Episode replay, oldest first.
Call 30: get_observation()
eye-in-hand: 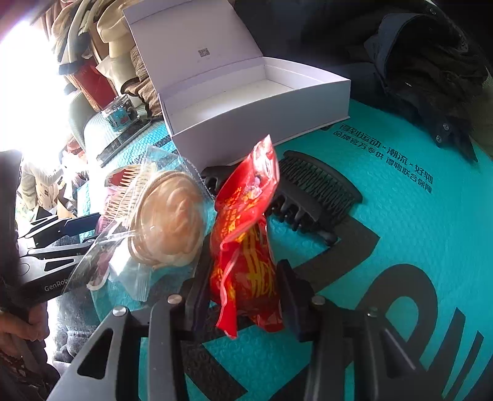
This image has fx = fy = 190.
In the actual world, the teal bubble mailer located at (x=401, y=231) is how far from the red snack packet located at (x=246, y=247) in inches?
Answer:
5.3 inches.
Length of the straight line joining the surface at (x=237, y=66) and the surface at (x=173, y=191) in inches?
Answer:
13.2 inches.
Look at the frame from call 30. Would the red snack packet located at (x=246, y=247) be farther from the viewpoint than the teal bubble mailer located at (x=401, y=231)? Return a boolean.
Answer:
False
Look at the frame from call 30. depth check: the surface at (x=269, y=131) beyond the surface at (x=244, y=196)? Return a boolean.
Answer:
True
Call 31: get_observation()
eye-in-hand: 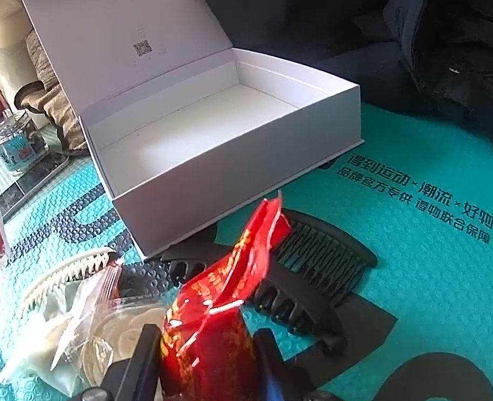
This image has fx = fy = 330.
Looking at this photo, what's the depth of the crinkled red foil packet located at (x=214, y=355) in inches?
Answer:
3.6 inches.
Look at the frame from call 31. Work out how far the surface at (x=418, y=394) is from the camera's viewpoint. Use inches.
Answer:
5.3 inches.
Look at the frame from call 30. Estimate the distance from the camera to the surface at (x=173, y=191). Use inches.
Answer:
3.9 inches.
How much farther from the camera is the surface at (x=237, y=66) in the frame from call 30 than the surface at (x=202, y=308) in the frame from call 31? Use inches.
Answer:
7.5 inches.
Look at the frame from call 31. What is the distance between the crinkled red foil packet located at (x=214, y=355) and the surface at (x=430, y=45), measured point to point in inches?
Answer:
13.2 inches.
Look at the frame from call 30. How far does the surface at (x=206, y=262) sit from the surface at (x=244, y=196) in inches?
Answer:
1.6 inches.
